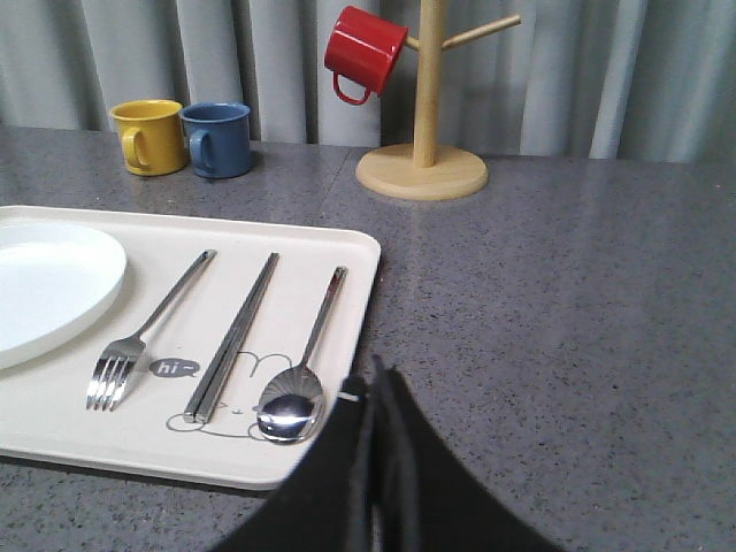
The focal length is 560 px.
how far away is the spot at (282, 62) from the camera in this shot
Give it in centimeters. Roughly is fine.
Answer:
70 centimeters from the camera.
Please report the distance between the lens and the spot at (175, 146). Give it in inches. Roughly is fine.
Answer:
The depth is 25 inches.
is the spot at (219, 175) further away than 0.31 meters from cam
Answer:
yes
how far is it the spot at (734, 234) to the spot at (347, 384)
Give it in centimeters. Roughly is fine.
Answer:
Roughly 54 centimeters.
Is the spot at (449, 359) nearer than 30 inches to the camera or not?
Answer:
yes
